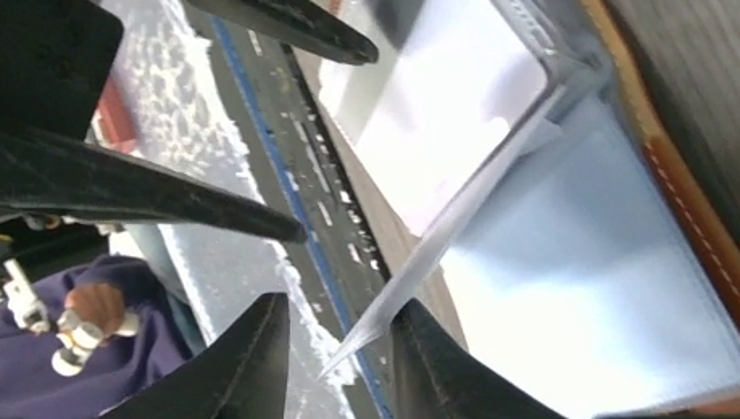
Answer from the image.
### depth from camera for the point at <731, 190>
Tell me briefly.
I'd estimate 12.9 cm.

### Compute the norm of the vector from the point at <405, 326> to the point at <592, 373>. Tell me briefly.
Around 6.3 cm.

### Let me know the depth of the point at <673, 28>. Tell me briefly.
Close to 12.8 cm.

### How far is the point at <618, 286> away from the point at <278, 221>? Tell me briefly.
Straight line: 7.9 cm.

### Estimate depth: the point at <618, 286>. Tell me briefly.
It's 14.6 cm away.

